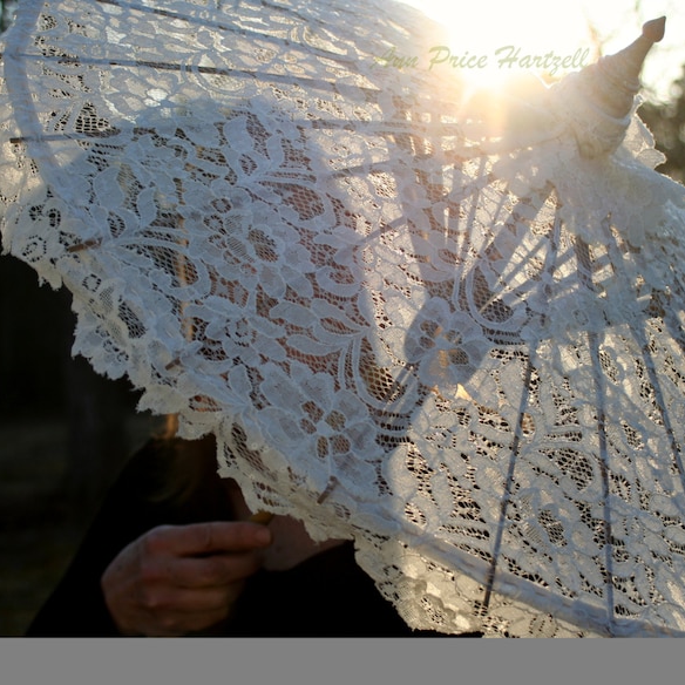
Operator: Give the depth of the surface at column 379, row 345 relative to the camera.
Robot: 80.5 cm
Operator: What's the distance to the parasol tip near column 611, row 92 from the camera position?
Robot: 88.3 cm
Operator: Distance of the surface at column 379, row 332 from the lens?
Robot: 80.7 cm
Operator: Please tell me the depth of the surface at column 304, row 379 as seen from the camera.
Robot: 79.1 cm
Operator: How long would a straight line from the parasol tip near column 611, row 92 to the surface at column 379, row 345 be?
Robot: 23.7 cm
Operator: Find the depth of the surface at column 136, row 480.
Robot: 113.9 cm
